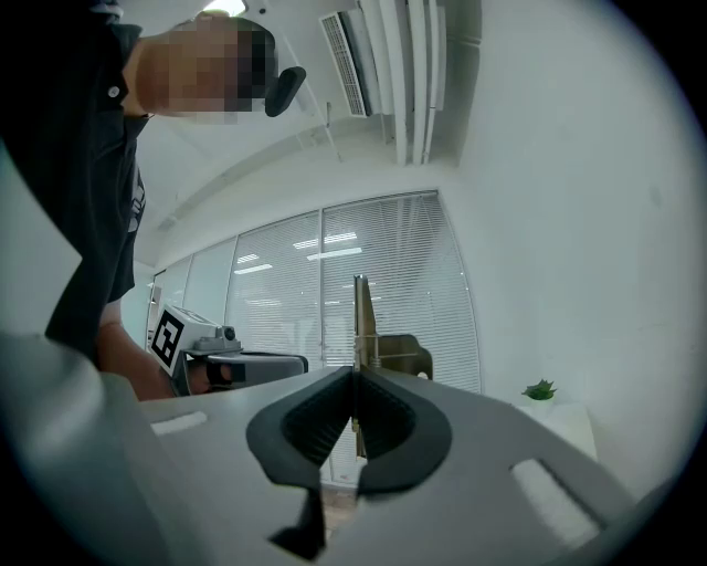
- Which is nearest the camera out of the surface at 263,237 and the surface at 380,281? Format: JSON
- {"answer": "surface at 380,281"}
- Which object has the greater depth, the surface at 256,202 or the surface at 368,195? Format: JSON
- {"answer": "surface at 256,202"}
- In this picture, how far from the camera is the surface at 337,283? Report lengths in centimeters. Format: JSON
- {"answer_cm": 136}
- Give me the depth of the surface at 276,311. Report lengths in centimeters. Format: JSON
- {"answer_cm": 143}
